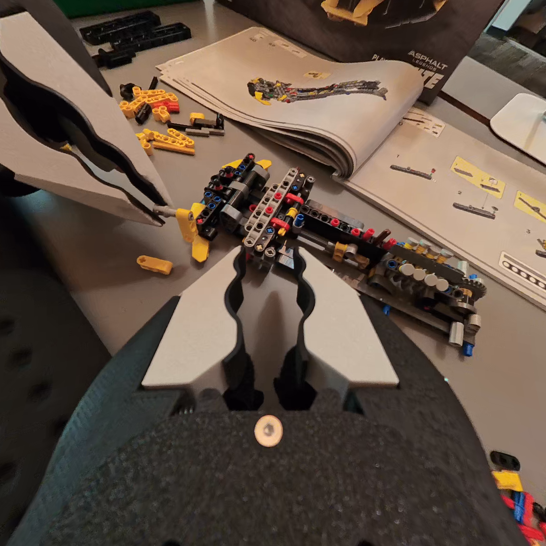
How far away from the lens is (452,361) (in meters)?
0.17

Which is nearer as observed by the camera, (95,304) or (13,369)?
(13,369)

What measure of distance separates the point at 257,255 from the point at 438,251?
0.421ft

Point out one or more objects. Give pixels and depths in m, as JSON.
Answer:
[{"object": "open instruction booklet", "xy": [310, 103], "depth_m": 0.250}, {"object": "grey table", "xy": [487, 369], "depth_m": 0.169}, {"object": "loose yellow connector", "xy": [155, 264], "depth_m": 0.164}, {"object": "dark product box", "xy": [384, 35], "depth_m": 0.292}, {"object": "grey holed crossbeam", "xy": [272, 206], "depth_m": 0.177}, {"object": "short grey pin", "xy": [165, 210], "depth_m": 0.141}]

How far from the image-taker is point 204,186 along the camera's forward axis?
0.689 feet

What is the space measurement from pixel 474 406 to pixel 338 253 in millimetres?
139

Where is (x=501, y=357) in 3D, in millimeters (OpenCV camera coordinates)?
(174, 64, 174)

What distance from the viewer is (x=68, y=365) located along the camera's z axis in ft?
0.40

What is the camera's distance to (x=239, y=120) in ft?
0.81

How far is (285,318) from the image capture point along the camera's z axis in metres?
0.17

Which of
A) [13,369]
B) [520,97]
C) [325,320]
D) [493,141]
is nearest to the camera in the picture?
[325,320]

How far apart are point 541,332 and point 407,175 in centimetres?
18.0

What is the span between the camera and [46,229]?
0.17m

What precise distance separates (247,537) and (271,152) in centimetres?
26.4

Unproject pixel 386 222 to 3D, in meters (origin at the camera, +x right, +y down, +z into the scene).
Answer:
(0.109, -0.048, 0.219)

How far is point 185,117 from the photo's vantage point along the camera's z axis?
0.25 metres

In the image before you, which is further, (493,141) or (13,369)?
(493,141)

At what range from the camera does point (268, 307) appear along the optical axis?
0.554 feet
